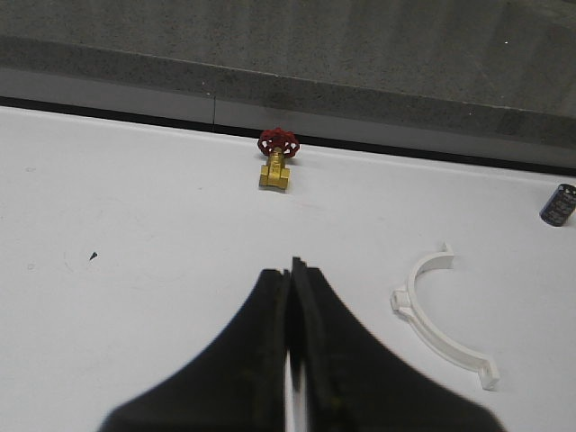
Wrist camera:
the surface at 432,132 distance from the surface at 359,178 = 0.12 m.
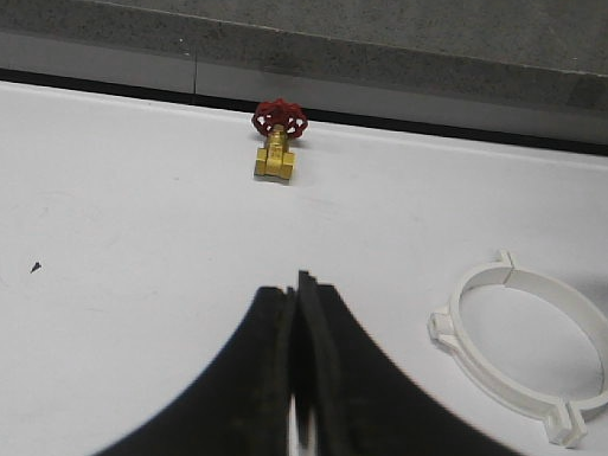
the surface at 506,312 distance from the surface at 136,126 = 0.36 m.
